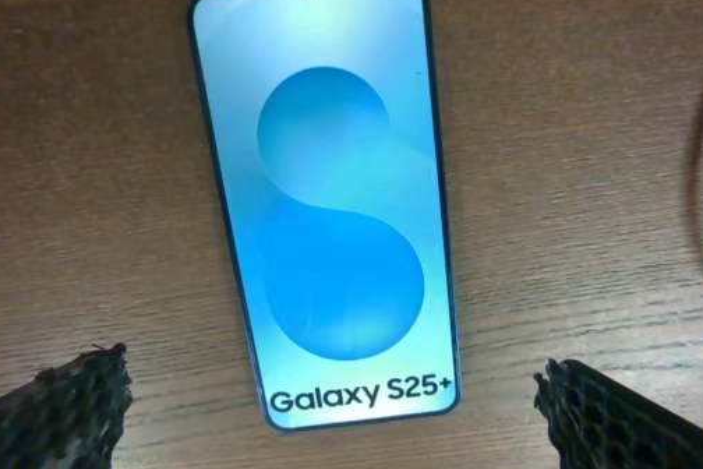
the phone near (313, 46) side-to-side offset from the fingertips: Left 0.009 meters
vertical end effector jog to the phone near (313, 46) in wrist frame: Up 0.058 meters
end effector to the phone near (313, 46) axial: 0.084 meters
